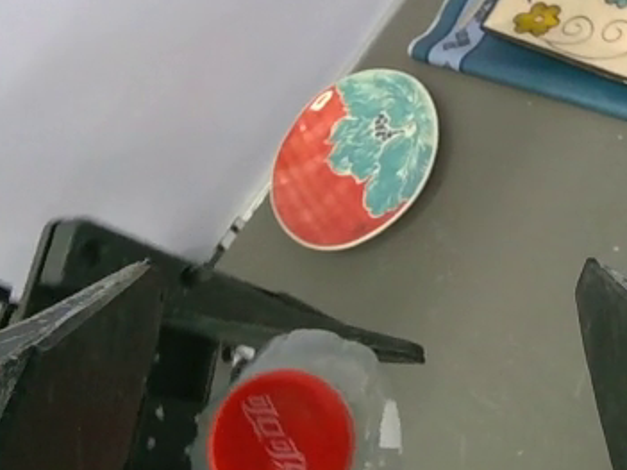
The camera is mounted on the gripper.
Next, the distance between the red cap at (281, 444) and point (306, 167). Round it. Answer: Approximately 68 cm.
Range to the red cap at (281, 444)? Round it. Answer: Approximately 15 cm.
Point (440, 274) and point (279, 15): which is further from the camera? Answer: Point (279, 15).
How far back from the lens is point (306, 167)? Round it. Answer: Approximately 81 cm.
